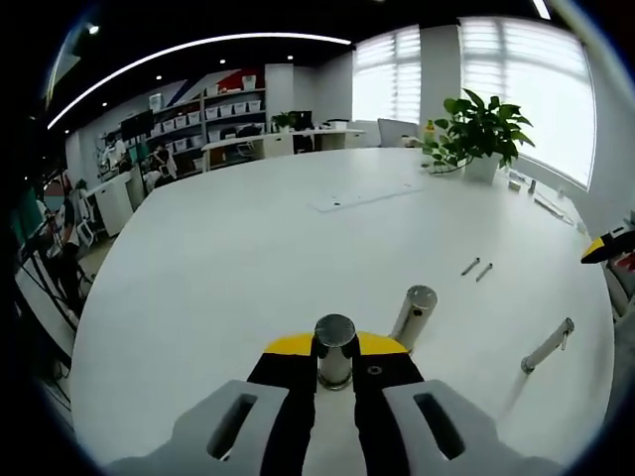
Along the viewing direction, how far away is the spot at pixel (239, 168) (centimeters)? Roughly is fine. About 70 cm.
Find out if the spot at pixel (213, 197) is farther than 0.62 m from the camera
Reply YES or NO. NO.
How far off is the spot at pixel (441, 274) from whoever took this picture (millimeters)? About 220 mm.
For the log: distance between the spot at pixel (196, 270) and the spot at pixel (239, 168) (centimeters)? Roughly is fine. About 60 cm.
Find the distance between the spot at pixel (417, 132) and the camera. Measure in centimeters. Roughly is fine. About 152 cm.
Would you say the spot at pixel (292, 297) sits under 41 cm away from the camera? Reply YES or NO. YES.
